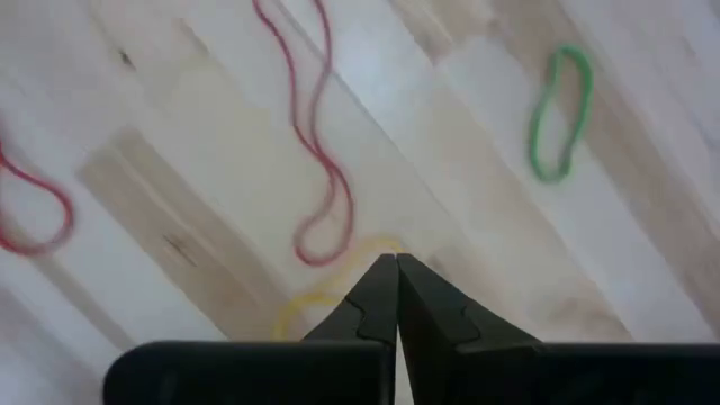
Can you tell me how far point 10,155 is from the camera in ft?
0.57

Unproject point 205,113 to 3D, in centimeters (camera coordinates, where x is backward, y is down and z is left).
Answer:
(-18.3, -4.6, 7.9)

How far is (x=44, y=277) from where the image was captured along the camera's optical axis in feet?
0.59

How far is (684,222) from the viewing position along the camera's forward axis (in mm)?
224

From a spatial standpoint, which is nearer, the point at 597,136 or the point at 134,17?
the point at 134,17

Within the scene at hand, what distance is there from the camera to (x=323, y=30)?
18.8 centimetres

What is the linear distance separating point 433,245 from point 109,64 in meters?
0.19

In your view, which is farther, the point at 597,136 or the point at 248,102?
the point at 597,136

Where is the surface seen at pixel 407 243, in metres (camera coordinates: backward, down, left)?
(-0.203, 0.021, -0.025)

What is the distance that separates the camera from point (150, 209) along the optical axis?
18.3cm

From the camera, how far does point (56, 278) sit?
180 mm

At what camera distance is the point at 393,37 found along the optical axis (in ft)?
0.63

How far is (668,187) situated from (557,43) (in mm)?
112

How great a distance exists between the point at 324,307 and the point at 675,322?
221 millimetres

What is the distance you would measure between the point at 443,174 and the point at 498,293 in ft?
0.25

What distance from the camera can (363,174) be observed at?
0.20 m
